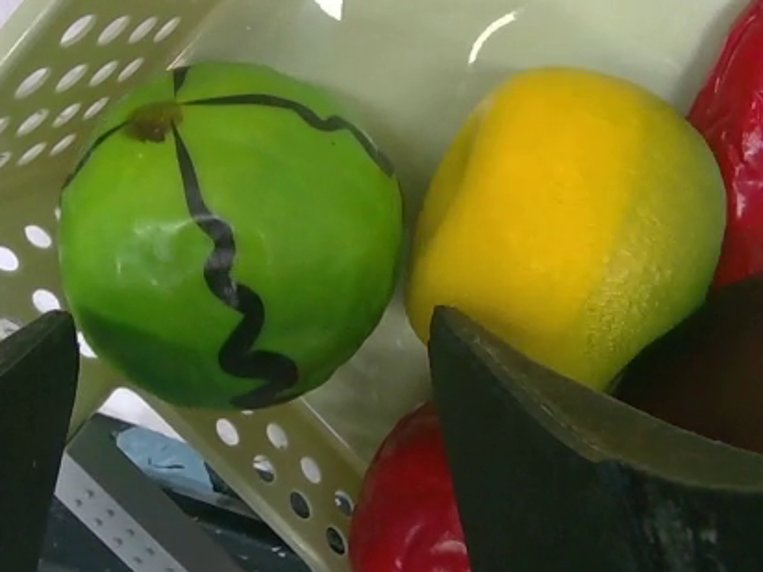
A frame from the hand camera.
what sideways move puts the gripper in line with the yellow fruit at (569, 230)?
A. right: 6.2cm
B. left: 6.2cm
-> A.
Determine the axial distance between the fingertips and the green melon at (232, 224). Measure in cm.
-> 0.8cm.
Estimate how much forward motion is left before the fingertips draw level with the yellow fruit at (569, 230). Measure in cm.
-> 0.9cm.
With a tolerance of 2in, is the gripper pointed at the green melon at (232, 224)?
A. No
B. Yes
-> B.
